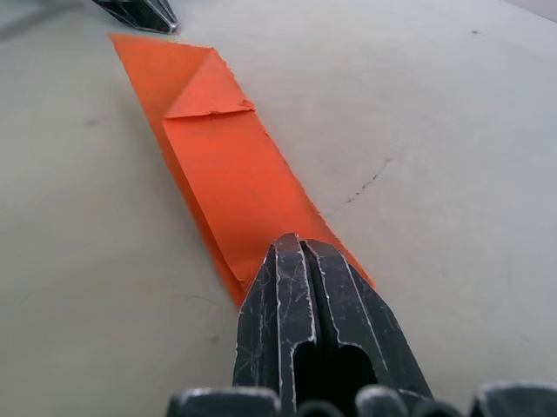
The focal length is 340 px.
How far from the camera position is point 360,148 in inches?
6.03

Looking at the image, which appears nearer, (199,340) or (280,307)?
(280,307)

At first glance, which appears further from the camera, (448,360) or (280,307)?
(448,360)

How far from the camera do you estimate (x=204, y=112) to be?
0.444 ft

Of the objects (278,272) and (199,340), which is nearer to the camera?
(278,272)

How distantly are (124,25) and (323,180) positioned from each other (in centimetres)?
16.0

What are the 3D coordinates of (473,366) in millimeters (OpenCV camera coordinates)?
(57, 47, 99)

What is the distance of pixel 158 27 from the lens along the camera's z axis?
0.623 feet

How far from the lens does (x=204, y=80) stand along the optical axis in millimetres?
148

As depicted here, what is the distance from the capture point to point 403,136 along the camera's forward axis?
160mm

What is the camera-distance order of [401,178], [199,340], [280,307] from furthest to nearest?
[401,178] → [199,340] → [280,307]

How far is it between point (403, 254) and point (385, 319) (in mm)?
63

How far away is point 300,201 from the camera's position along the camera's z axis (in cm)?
12.1

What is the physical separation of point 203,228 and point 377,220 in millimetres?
65

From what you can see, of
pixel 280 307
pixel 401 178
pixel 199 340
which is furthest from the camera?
pixel 401 178

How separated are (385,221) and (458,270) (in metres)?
0.03

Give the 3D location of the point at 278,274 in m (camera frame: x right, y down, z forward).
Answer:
(0.000, 0.014, 0.071)

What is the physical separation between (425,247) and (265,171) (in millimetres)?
65

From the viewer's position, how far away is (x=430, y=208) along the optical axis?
13.6 cm

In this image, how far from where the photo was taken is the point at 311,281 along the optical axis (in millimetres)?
70

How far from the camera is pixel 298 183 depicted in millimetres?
129

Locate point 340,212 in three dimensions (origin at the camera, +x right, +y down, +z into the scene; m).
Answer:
(0.023, 0.002, 0.130)

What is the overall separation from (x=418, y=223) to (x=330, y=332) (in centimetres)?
8.6
